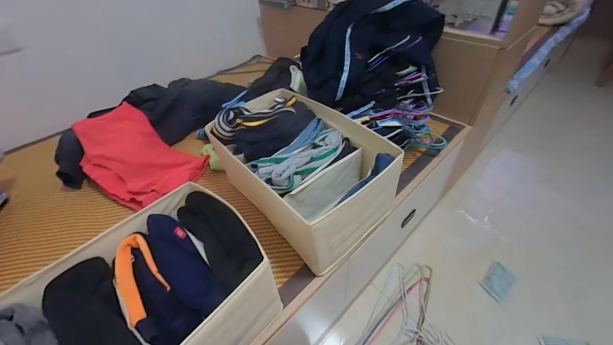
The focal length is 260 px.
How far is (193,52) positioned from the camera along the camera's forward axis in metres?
1.37

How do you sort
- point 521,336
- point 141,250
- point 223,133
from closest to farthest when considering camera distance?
point 141,250 < point 223,133 < point 521,336

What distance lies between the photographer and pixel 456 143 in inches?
34.11

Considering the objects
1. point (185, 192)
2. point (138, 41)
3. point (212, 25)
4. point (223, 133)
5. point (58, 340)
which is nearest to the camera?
point (58, 340)

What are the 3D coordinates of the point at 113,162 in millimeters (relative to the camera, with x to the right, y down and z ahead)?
(-545, -28, 730)

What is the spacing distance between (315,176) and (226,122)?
252 mm

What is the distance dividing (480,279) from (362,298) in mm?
383

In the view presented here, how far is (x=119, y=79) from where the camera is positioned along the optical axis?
1.14 m

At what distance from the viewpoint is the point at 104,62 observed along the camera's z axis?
1.06m

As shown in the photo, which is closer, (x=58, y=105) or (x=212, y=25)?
(x=58, y=105)

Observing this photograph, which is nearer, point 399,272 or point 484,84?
point 484,84

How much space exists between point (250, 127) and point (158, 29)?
96.9 cm

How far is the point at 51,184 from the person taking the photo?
0.92m

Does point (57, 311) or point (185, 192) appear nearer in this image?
point (57, 311)

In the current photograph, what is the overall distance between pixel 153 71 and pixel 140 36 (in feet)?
0.52

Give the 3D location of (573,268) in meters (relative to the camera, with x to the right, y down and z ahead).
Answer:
(1.114, 0.398, 1.077)

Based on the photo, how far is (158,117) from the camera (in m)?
0.87

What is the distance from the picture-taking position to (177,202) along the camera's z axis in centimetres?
49.3

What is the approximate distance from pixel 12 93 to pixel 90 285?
2.657ft

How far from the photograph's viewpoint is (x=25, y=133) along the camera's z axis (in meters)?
0.86

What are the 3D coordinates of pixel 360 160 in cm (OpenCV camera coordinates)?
(12.5, -2.8, 60.1)

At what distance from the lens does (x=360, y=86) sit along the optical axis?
2.692 feet

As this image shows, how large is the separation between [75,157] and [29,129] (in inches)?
11.21
